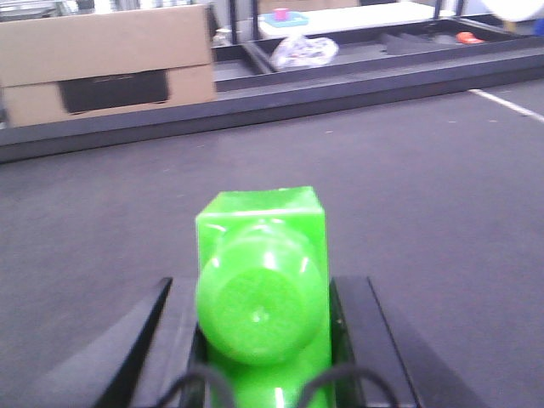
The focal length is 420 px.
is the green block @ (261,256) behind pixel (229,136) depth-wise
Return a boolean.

false

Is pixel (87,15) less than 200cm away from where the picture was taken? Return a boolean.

true

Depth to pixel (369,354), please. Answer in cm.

8.5cm

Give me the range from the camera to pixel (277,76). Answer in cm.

128.3cm

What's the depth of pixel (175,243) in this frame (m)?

0.689m

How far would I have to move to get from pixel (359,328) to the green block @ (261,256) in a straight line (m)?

0.027m

